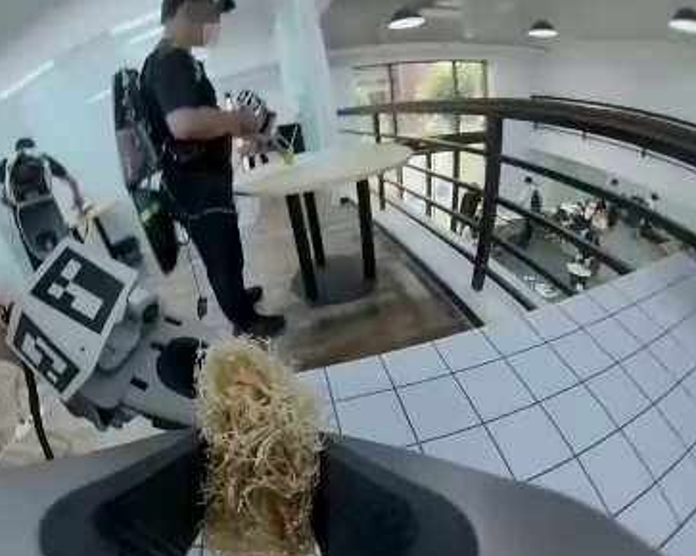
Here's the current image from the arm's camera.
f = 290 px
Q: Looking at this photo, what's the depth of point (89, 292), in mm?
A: 140 millimeters
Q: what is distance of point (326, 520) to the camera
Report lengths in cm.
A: 7.3 centimeters
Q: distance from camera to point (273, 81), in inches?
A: 153.2 inches
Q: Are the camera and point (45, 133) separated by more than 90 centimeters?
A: yes
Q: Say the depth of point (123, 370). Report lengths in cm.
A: 15.5 centimeters
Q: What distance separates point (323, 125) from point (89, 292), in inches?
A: 121.9 inches
